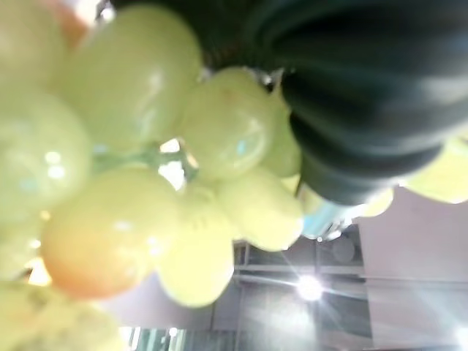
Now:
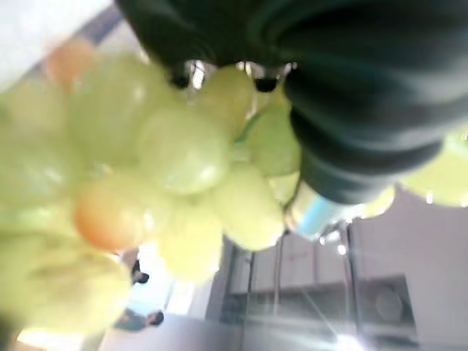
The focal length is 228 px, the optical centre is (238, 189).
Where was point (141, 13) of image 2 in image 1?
moved
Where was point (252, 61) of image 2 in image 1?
on the gripper
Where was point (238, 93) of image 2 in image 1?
moved
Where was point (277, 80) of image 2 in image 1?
on the gripper
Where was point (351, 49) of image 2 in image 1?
on the gripper
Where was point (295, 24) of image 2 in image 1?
on the gripper
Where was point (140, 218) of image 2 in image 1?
moved
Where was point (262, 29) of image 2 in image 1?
on the gripper
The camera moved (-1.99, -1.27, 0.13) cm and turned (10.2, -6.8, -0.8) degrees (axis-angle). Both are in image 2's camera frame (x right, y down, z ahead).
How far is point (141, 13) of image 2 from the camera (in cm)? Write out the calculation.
Same point in image 1: it moved, so can't triangulate
Depth by eye ≈ 6.1 cm
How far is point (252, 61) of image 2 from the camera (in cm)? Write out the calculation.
Same point in image 1: it moves with the camera, so can't triangulate
Depth by eye ≈ 7.3 cm
